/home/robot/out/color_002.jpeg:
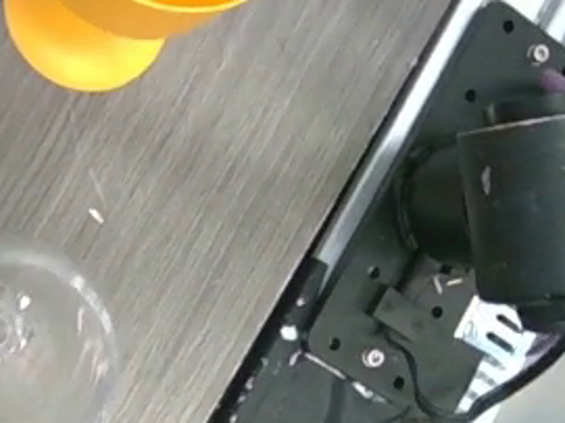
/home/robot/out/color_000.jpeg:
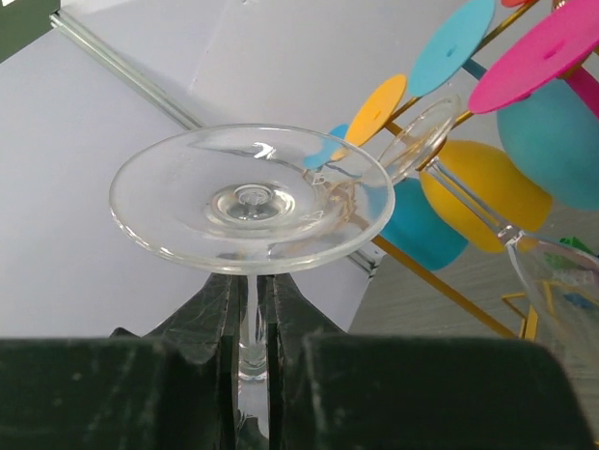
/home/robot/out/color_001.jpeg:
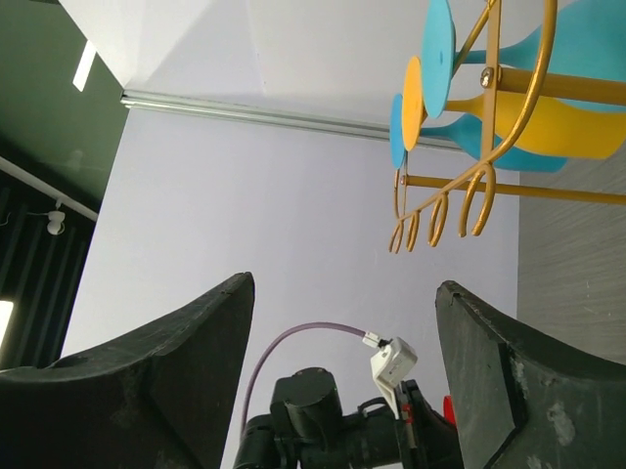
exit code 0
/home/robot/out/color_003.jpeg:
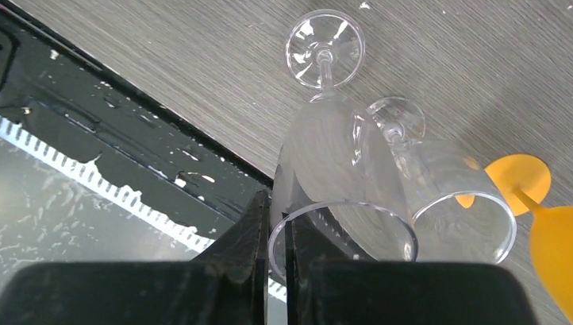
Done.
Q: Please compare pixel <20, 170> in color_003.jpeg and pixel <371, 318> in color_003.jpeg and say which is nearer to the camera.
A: pixel <371, 318> in color_003.jpeg
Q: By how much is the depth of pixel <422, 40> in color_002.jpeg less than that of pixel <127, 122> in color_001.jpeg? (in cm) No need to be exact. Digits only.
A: 56
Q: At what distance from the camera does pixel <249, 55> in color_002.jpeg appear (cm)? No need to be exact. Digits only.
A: 44
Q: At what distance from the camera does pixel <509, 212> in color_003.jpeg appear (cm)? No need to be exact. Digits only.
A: 18
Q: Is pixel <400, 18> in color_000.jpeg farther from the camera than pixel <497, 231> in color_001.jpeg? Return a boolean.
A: False
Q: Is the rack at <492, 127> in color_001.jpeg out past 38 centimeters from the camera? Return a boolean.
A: False
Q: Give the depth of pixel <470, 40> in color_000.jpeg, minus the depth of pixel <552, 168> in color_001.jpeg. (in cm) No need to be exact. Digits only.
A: -14
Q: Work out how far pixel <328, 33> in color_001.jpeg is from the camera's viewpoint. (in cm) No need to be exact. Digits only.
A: 74
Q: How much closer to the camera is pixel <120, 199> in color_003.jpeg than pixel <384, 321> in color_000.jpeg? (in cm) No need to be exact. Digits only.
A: 43
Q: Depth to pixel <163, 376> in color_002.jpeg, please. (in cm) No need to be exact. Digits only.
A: 42
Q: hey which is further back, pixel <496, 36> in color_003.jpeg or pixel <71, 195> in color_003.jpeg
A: pixel <71, 195> in color_003.jpeg
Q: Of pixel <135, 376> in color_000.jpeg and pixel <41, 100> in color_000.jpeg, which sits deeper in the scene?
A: pixel <41, 100> in color_000.jpeg
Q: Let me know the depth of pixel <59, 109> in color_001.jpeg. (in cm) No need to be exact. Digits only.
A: 213
